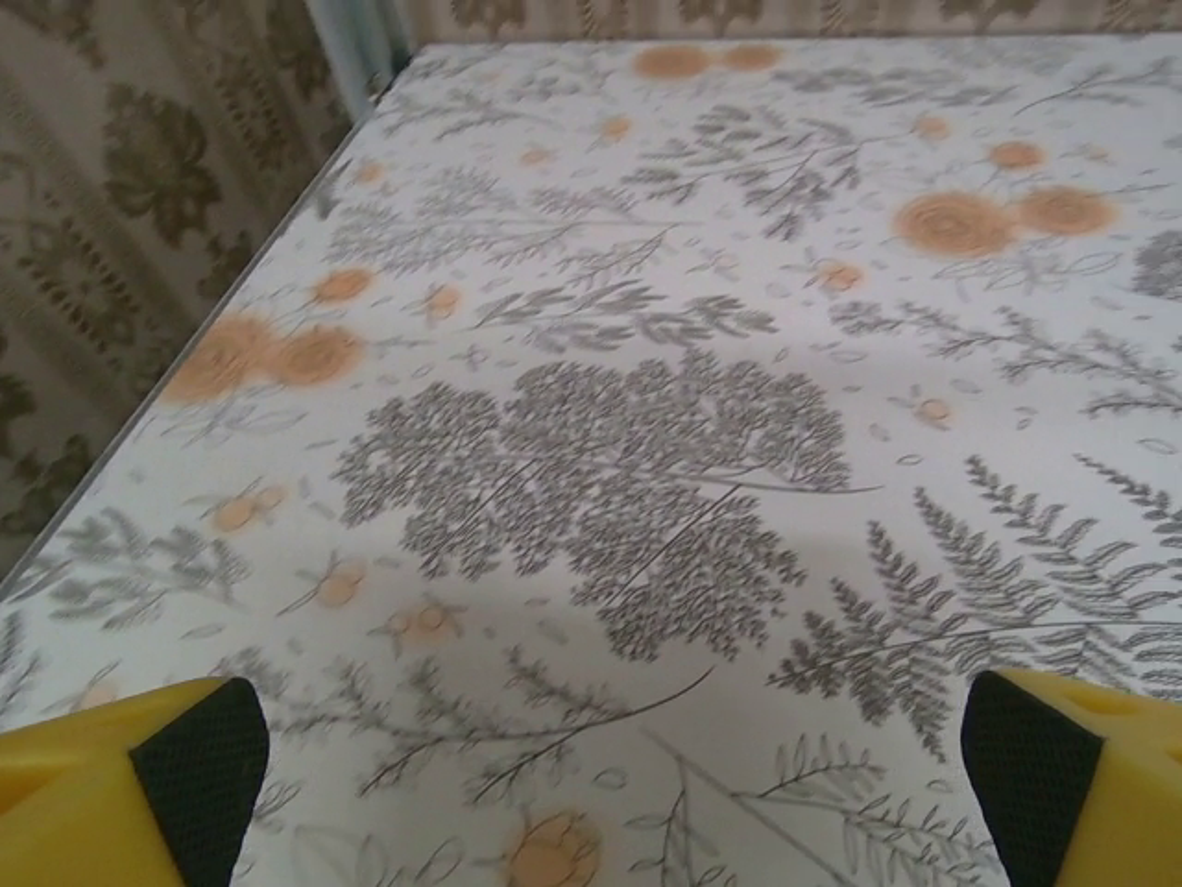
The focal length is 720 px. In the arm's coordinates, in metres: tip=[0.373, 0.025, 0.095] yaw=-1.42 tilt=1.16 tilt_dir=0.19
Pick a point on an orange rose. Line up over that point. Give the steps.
Orange rose: at (318, 355)
Going straight down, the gripper lands at: (645, 843)
Offset right in the picture ≈ -0.112 m
Offset up in the picture ≈ 0.162 m
Picture right, in the arm's axes = (cos(yaw), sin(yaw)) = (cos(-1.42), sin(-1.42)) = (0.150, -0.989)
Picture up, in the arm's axes = (-sin(yaw), cos(yaw)) = (0.989, 0.150)
Move = offset right × picture right + offset up × picture up = -0.112 × (0.150, -0.989) + 0.162 × (0.989, 0.150) = (0.143, 0.135) m
Goal = tip + move = (0.373, 0.025) + (0.143, 0.135) = (0.516, 0.160) m
Distance to move = √(0.143² + 0.135²) = 0.197 m
Lined up before the move (within 0.02 m)? 0.197 ≥ 0.02, so no
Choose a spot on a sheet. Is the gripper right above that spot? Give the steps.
Sheet: at (675, 407)
Going straight down, the gripper lands at: (645, 843)
Offset right in the picture ≈ 0.016 m
Offset up in the picture ≈ 0.123 m
Picture right, in the arm's axes = (cos(yaw), sin(yaw)) = (cos(-1.42), sin(-1.42)) = (0.150, -0.989)
Picture up, in the arm's axes = (-sin(yaw), cos(yaw)) = (0.989, 0.150)
Move = offset right × picture right + offset up × picture up = 0.016 × (0.150, -0.989) + 0.123 × (0.989, 0.150) = (0.124, 0.003) m
Goal = tip + move = (0.373, 0.025) + (0.124, 0.003) = (0.497, 0.028) m
Distance to move = √(0.124² + 0.003²) = 0.124 m
Lined up (within 0.02 m)? 0.124 ≥ 0.02, so no
